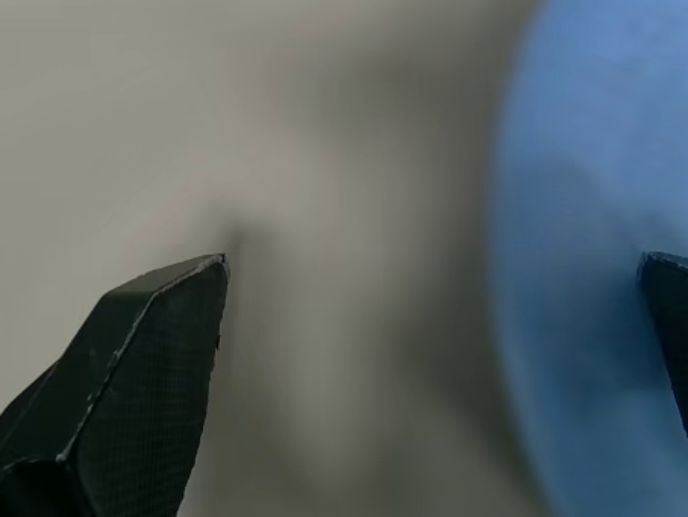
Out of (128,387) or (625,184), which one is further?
(625,184)

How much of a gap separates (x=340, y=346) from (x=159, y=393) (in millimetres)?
39

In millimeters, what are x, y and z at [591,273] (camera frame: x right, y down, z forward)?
(43, 3, 101)

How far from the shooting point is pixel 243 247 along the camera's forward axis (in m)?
0.12

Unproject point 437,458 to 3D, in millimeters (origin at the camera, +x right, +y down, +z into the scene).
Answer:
(15, 33, 98)

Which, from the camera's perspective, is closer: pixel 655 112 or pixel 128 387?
pixel 128 387

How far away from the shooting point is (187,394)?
8.6 centimetres

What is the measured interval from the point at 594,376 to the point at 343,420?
0.04 m

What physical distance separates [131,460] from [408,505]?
4.6cm

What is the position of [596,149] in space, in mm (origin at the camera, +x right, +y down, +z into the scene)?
(47, -20, 108)

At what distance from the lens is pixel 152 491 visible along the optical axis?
74 millimetres

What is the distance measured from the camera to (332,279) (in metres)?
0.11

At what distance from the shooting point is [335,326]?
0.11m

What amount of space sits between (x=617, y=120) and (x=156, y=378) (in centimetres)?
9.2

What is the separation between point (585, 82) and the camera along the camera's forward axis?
0.361 feet

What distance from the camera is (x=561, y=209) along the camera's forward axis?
0.341 feet

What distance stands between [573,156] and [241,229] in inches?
2.56

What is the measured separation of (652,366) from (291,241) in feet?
0.22

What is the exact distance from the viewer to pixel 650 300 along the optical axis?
97 millimetres

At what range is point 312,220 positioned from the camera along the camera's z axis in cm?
11.8
